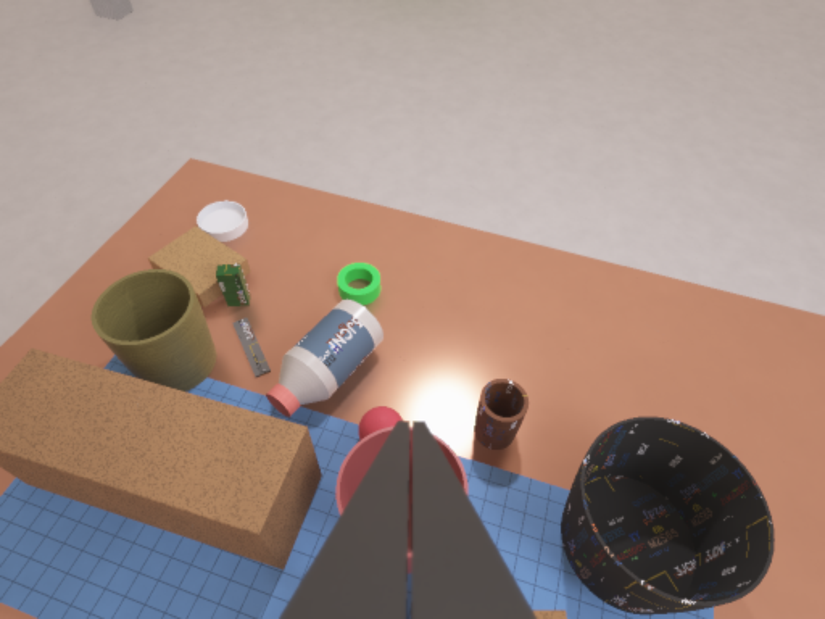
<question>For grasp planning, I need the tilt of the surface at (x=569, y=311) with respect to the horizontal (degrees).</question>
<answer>0 deg</answer>
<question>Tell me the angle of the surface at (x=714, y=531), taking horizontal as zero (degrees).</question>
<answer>83 deg</answer>
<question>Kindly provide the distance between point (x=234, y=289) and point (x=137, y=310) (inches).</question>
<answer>3.8 in</answer>
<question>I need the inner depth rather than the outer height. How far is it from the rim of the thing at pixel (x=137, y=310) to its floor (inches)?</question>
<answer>3.6 in</answer>
